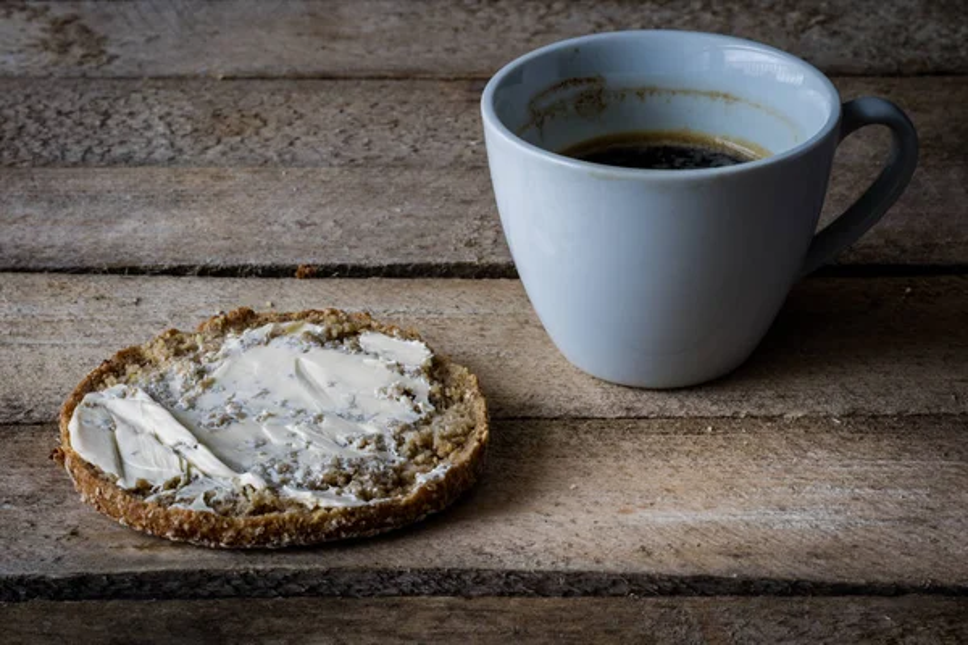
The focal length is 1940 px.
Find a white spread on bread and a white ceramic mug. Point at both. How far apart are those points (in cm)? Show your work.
White spread on bread: pixel (258, 416), depth: about 45.1 cm
White ceramic mug: pixel (671, 224), depth: about 44.6 cm
Gap in the image plane: about 10.5 cm
Depth gap = 45.1 - 44.6 = 0.5 cm
Straight-line distance = sqrt(gap in the image plane^2 + depth gap^2) = sqrt(10.5^2 + 0.5^2) = 10.5 cm
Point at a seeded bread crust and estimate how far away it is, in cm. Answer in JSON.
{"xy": [291, 518], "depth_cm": 42.2}
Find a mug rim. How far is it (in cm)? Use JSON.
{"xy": [655, 171], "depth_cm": 44.0}
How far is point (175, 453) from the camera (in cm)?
43.9
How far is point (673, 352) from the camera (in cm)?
47.2
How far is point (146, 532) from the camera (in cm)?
43.1
